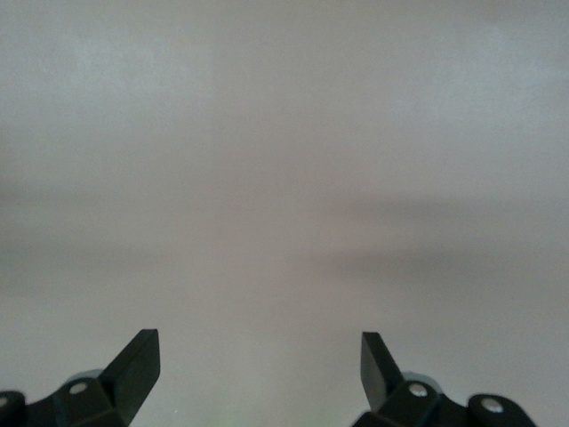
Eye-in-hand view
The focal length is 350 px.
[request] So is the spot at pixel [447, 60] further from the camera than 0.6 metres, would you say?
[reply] nope
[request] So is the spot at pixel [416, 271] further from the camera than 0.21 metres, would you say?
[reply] yep
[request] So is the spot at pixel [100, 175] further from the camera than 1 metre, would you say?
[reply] nope
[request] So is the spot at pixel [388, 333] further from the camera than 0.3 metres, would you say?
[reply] yep
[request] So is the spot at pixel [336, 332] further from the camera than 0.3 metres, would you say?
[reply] yep
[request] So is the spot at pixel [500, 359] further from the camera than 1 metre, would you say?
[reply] nope
